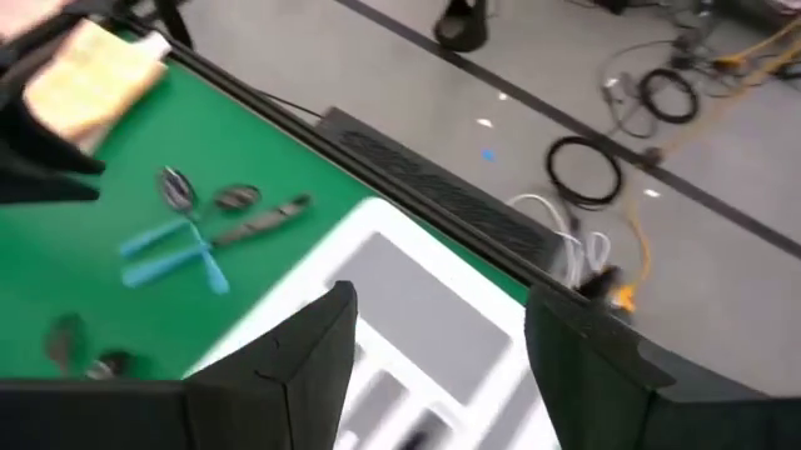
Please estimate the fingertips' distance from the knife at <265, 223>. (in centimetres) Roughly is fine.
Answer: approx 42 cm
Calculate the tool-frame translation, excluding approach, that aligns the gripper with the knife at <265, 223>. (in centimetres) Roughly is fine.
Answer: left 18 cm and down 11 cm
